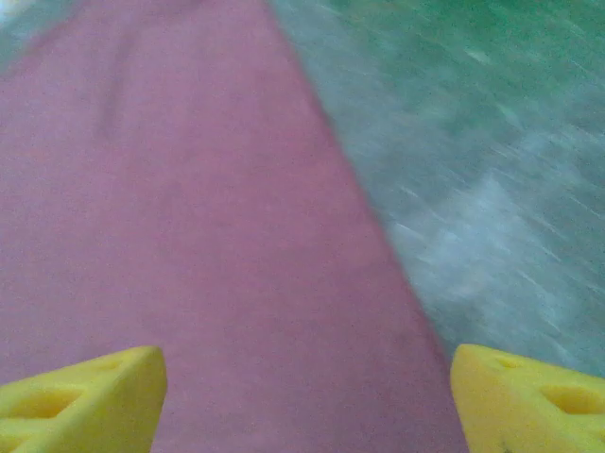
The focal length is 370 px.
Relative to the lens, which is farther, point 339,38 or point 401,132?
point 339,38

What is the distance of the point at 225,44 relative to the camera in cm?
26.9

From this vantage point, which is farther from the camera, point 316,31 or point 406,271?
point 316,31

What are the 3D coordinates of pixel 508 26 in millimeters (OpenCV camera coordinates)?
(110, -107, 199)

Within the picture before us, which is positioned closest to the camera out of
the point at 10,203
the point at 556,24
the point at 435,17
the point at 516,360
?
the point at 516,360

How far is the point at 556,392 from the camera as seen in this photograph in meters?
0.070

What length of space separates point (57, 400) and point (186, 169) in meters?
0.196

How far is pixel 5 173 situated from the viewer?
1.053 feet

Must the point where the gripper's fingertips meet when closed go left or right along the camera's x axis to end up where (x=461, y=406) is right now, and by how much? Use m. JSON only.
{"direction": "right", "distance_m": 0.037}

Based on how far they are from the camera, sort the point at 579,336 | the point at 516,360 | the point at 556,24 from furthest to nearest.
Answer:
the point at 556,24
the point at 579,336
the point at 516,360

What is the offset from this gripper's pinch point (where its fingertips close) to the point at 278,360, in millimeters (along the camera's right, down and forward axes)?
(-15, 37, 99)

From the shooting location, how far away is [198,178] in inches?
9.61

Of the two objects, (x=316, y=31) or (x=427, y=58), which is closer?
(x=427, y=58)

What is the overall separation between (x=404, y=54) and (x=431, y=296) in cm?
14.1

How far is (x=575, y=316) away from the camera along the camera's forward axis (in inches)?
6.15

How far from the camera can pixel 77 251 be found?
26.5cm

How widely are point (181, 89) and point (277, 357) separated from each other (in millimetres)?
203

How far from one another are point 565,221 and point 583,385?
122 mm

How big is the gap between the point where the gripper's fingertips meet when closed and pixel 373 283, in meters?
0.099

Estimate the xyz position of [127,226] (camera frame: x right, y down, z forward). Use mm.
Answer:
(-124, 2, 255)

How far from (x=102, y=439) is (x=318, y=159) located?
175 millimetres

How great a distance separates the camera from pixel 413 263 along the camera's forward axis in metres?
0.185

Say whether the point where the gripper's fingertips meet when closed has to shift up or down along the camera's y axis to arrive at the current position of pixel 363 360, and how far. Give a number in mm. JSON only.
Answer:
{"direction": "down", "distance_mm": 31}

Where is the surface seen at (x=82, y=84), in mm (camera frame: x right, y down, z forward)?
(-193, -120, 316)

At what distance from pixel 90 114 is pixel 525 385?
0.342 metres

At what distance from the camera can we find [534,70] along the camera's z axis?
0.618 ft

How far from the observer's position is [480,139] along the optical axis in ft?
0.620
